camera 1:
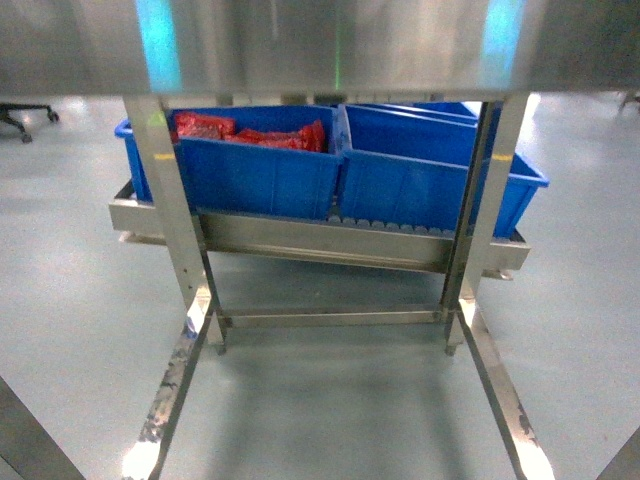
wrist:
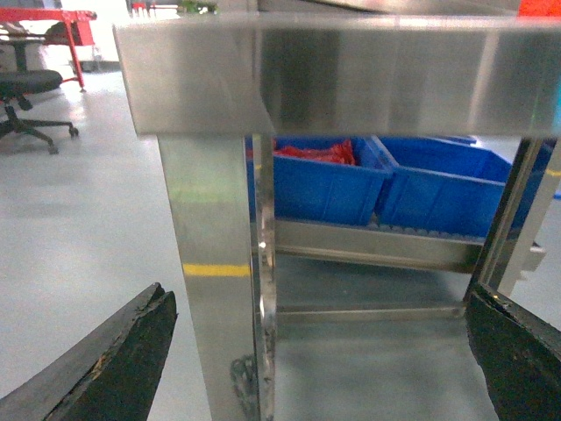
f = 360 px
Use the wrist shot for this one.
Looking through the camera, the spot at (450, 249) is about 37.3 inches away.
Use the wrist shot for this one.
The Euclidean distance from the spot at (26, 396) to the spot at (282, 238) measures 33.3 inches.
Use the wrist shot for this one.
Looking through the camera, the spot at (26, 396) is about 2.4 inches away.
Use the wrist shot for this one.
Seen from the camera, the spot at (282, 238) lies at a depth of 35.6 inches.
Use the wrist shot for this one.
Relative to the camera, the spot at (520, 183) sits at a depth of 30.6 inches.
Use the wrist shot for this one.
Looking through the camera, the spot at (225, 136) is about 6.0 inches away.
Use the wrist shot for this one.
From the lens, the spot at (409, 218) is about 37.8 inches away.
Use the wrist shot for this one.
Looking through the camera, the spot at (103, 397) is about 2.7 inches away.
